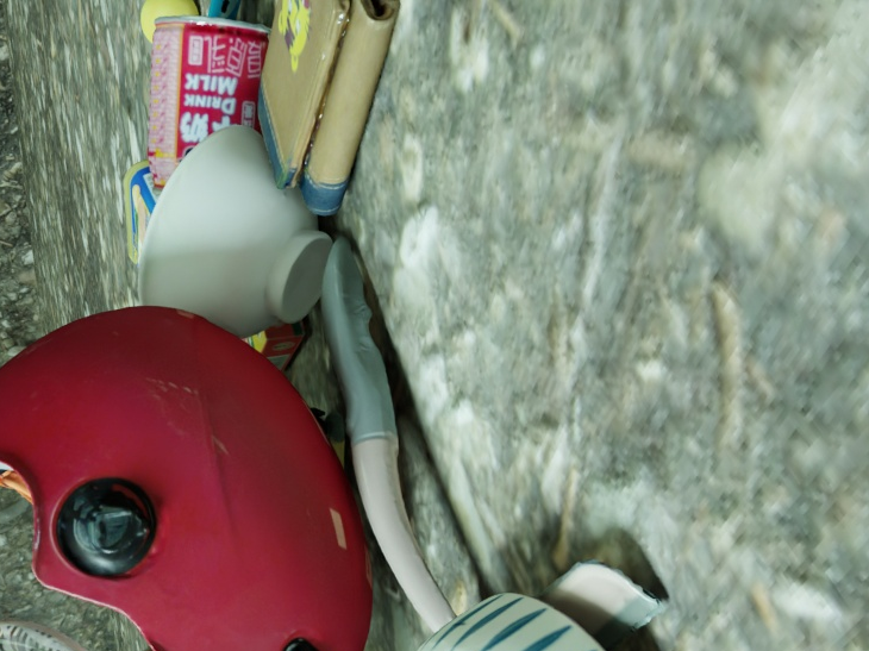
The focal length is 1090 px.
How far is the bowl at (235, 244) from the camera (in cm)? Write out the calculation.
Endpoints: (237, 124), (239, 337)
Physical span ≈ 11.1 cm
Apparent span = √((239 − 237)² + (337 − 124)²) = 213 px
Distance from the camera = focal length × physical span ÷ apparent span = 1090 × 11.1 ÷ 213 = 56.8 cm
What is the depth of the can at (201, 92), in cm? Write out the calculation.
Endpoints: (177, 17), (161, 188)
Physical span ≈ 9.6 cm
Apparent span = √((177 − 161)² + (188 − 17)²) = 172 px
Distance from the camera = focal length × physical span ÷ apparent span = 1090 × 9.6 ÷ 172 = 60.8 cm
